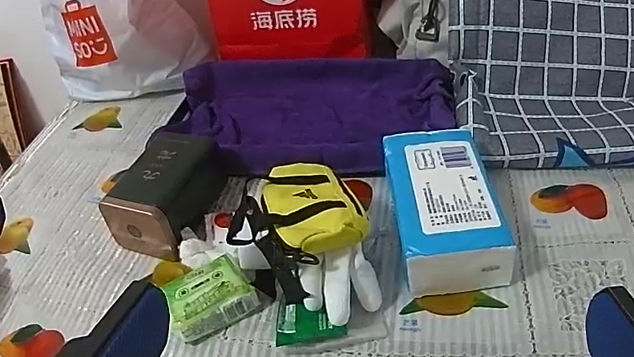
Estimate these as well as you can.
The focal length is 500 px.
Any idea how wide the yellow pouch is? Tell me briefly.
Best guess: 2.8 inches.

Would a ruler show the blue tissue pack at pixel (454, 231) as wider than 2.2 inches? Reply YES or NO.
YES.

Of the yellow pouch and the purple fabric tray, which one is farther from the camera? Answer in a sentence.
The purple fabric tray lies farther out.

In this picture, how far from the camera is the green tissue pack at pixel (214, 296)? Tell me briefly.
Around 14.5 inches.

